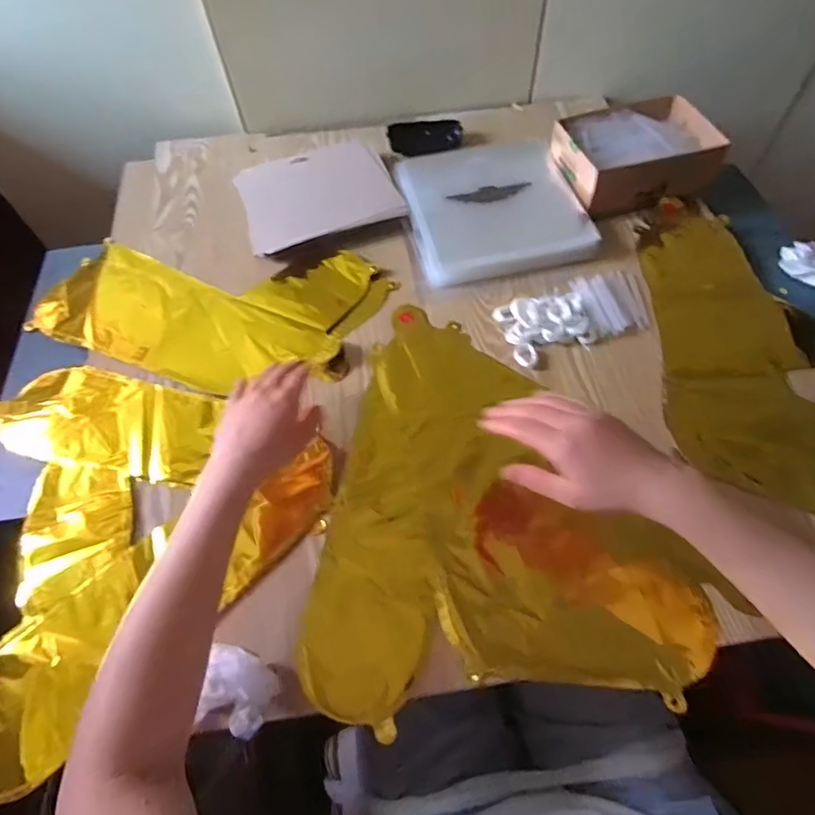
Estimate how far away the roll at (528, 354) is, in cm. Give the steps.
Endpoints: (513, 357), (539, 357)
True size ≈ 2.9 cm
Size in pixels = 539 − 513 = 26 px
Focal length ≈ 510 px
Distance from the camera = focal length × true size / size in pixels = 510 × 2.9 / 26 = 56.9 cm
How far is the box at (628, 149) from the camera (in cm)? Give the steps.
Endpoints: (562, 176), (724, 135)
True size ≈ 22.0 cm
Size in pixels = √((724 − 562)² + (176 − 135)²) = 167 px
Distance from the camera = focal length × true size / size in pixels = 510 × 22.0 / 167 = 67.2 cm
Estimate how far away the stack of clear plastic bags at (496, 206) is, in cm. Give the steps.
Endpoints: (418, 256), (594, 224)
True size ≈ 23.3 cm
Size in pixels = √((594 − 418)² + (256 − 224)²) = 179 px
Distance from the camera = focal length × true size / size in pixels = 510 × 23.3 / 179 = 66.4 cm
